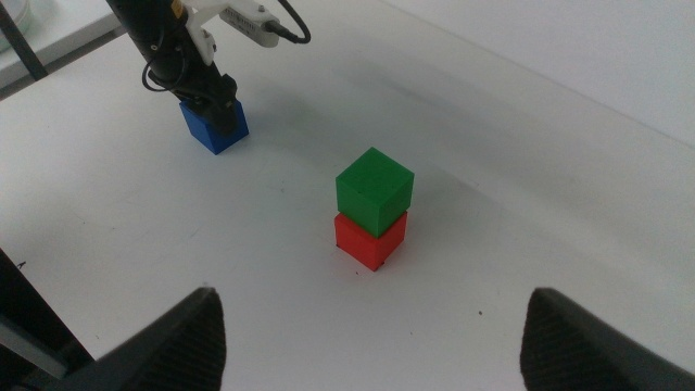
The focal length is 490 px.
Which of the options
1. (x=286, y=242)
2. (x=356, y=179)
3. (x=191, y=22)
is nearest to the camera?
(x=356, y=179)

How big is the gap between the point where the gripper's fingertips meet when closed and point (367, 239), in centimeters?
32.3

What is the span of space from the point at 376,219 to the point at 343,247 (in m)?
0.08

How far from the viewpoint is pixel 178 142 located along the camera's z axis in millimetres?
584

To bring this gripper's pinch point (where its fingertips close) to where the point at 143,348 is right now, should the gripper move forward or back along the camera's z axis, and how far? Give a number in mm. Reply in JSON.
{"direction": "back", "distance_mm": 33}

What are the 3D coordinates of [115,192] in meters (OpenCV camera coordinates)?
(-0.247, -0.006, 0.542)

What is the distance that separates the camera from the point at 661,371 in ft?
0.26

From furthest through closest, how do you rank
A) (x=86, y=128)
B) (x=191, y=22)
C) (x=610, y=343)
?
(x=86, y=128) → (x=191, y=22) → (x=610, y=343)

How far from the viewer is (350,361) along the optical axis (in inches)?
16.72

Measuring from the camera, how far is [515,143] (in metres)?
0.58

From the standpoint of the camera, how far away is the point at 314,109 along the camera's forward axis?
2.024ft

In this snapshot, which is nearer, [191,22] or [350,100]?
[191,22]

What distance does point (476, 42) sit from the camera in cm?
68.0

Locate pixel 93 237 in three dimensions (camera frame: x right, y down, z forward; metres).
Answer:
(-0.253, 0.040, 0.507)

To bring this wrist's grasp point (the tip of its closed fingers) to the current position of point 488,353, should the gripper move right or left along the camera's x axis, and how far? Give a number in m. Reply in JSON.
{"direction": "right", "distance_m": 0.121}

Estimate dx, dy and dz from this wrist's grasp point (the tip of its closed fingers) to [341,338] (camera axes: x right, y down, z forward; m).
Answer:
(-0.006, 0.093, 0.318)

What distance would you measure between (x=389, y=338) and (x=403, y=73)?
37.0 cm

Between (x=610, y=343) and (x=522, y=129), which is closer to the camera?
(x=610, y=343)

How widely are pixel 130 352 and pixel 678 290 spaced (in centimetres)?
52.1

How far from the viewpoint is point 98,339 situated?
440mm

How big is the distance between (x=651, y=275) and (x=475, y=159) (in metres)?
0.21

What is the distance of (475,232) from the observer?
1.652 feet

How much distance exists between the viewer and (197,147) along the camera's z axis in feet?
1.90

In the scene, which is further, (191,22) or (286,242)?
(286,242)

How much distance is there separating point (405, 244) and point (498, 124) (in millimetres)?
216

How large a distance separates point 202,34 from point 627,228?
465 millimetres

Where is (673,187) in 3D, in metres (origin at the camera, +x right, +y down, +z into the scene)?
(0.365, -0.012, 0.538)
